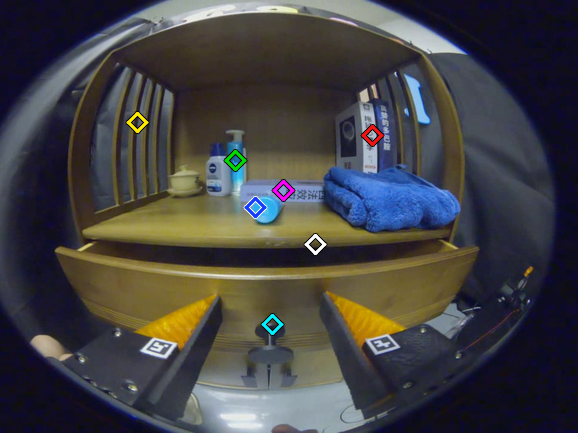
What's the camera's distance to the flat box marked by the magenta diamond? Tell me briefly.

36.9 cm.

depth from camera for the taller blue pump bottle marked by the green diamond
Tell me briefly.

Close to 43.0 cm.

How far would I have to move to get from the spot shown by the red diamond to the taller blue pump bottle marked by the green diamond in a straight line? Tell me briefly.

About 30.9 cm, straight-line.

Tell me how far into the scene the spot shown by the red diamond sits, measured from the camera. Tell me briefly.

Somewhere near 34.8 cm.

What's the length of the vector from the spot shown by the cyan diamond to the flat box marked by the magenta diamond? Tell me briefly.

27.9 cm or so.

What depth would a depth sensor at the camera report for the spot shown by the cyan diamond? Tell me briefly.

Close to 13.9 cm.

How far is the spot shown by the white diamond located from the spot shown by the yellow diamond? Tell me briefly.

Roughly 41.8 cm.

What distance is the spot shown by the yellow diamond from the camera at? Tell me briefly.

Depth: 26.2 cm.

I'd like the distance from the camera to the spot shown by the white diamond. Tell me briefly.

Around 20.2 cm.

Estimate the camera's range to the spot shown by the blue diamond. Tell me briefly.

Approximately 22.4 cm.

